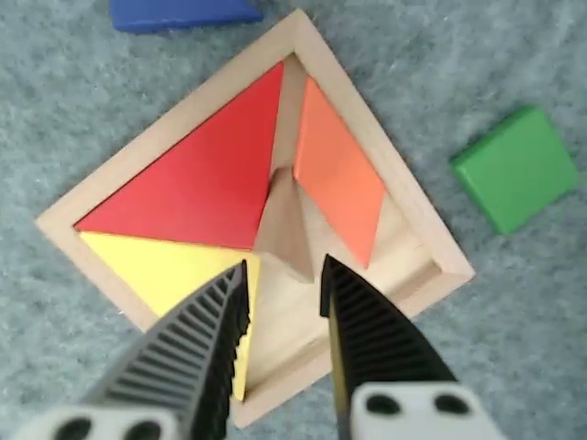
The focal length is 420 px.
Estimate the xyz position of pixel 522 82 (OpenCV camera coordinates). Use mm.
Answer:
(86, -48, 150)

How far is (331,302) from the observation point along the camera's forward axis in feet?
0.350

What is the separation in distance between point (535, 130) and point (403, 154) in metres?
0.045

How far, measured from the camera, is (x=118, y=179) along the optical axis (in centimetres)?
14.9

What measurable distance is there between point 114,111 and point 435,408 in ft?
0.447

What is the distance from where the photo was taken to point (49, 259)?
0.161 metres

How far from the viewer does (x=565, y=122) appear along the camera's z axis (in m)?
0.155

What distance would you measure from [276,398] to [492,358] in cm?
9.5

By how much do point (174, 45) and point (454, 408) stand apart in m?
0.134

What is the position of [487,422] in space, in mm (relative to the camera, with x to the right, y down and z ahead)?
(34, 35, 71)

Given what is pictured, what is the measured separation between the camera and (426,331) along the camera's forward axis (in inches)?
7.01

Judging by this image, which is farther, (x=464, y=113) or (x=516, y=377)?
(x=516, y=377)

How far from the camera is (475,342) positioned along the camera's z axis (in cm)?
18.0

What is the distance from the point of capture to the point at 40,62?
0.145m

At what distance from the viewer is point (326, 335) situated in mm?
173

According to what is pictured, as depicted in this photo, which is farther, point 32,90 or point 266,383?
point 266,383

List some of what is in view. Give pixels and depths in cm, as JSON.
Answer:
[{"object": "green square", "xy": [518, 165], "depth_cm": 15.0}, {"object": "yellow triangle", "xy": [166, 269], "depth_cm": 15.6}, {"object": "red triangle", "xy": [203, 183], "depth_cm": 15.0}, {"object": "tray", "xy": [396, 175], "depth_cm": 15.3}, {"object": "pale wedge", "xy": [282, 225], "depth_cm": 14.1}]

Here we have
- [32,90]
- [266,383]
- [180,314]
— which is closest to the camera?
[180,314]
